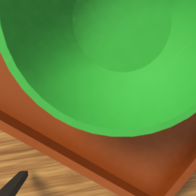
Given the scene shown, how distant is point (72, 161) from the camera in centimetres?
11.6

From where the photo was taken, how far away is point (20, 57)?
0.276ft

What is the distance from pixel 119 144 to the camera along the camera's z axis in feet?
0.392

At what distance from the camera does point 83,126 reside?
0.085 m

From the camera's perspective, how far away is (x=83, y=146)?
12.2 cm

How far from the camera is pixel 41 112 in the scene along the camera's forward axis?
0.390 feet

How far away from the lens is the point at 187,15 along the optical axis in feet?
0.301

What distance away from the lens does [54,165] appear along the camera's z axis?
0.426 ft

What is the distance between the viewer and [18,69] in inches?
3.22
